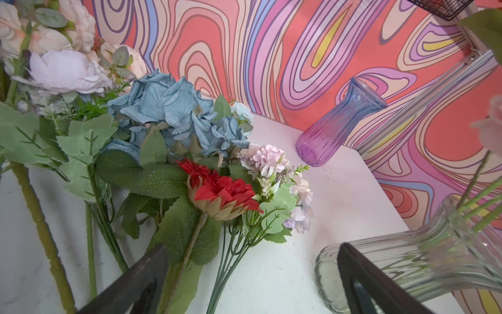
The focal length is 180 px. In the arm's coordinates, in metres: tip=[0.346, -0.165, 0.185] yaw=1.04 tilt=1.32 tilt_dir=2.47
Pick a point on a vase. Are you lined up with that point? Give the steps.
Vase: pixel (319, 142)
Spot straight below the gripper: (183, 303)
Gap right in the image ≈ 0.258 m
Gap up in the image ≈ 0.327 m
Image right, in the arm's axes = (cos(yaw), sin(yaw)) = (cos(1.04), sin(1.04)) = (0.506, 0.862)
Image up, in the arm's axes = (-sin(yaw), cos(yaw)) = (-0.862, 0.506)
Move = gap right × image right + gap up × image up = 0.258 × (0.506, 0.862) + 0.327 × (-0.862, 0.506) = (-0.151, 0.388) m
New position = tip + move = (0.346, -0.165) + (-0.151, 0.388) = (0.195, 0.223) m
Distance to move = √((-0.151)² + 0.388²) = 0.416 m
Lined up (within 0.02 m)? 0.416 ≥ 0.02, so no
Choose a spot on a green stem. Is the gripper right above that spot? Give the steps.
Green stem: pixel (47, 237)
Spot straight below the gripper: (183, 303)
Gap right in the image ≈ -0.134 m
Gap up in the image ≈ 0.039 m
Image right, in the arm's axes = (cos(yaw), sin(yaw)) = (cos(1.04), sin(1.04)) = (0.506, 0.862)
Image up, in the arm's axes = (-sin(yaw), cos(yaw)) = (-0.862, 0.506)
Move = gap right × image right + gap up × image up = -0.134 × (0.506, 0.862) + 0.039 × (-0.862, 0.506) = (-0.101, -0.096) m
New position = tip + move = (0.346, -0.165) + (-0.101, -0.096) = (0.245, -0.261) m
Distance to move = √((-0.101)² + (-0.096)²) = 0.139 m
Lined up (within 0.02 m)? 0.139 ≥ 0.02, so no
